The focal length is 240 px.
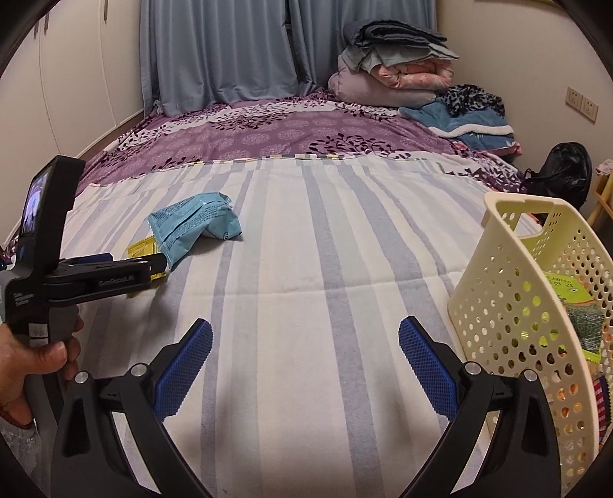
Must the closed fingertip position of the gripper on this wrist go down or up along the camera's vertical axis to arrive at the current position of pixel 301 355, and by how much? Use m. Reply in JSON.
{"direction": "down", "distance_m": 0.037}

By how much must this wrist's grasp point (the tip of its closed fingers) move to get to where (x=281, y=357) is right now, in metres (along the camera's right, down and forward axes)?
(-0.019, 0.038, 0.027)

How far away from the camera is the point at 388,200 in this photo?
0.991 feet

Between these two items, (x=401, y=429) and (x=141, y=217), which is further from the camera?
(x=141, y=217)

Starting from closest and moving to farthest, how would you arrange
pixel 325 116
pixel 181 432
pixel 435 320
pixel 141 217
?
1. pixel 181 432
2. pixel 435 320
3. pixel 141 217
4. pixel 325 116

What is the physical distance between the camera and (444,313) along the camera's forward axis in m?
0.171

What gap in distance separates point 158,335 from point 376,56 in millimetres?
1278

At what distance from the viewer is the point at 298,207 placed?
11.52 inches

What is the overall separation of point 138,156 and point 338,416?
982mm

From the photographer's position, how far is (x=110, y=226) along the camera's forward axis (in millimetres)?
291

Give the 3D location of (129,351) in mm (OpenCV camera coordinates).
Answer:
(-154, 86, 150)

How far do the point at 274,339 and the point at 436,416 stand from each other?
0.133 meters

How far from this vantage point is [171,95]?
1.005 meters

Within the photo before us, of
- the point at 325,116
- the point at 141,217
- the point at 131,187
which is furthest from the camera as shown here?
the point at 325,116

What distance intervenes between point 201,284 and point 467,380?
0.689ft

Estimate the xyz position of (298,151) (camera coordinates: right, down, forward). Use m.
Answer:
(-0.021, -0.282, 0.613)

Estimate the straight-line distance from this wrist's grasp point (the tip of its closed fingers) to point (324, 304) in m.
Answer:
0.059

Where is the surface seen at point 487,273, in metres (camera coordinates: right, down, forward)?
(0.115, 0.013, 0.118)

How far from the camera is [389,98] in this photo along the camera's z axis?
0.967m

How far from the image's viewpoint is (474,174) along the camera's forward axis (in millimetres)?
573

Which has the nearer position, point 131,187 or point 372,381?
point 372,381

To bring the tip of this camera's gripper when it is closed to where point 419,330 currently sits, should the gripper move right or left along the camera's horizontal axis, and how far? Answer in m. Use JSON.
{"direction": "right", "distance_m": 0.050}

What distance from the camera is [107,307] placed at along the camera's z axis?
0.179m

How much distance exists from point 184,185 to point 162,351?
37.6 centimetres

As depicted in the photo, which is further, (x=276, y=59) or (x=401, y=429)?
(x=276, y=59)

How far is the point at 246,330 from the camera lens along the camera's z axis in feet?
0.562

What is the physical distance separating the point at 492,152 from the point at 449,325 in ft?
3.371
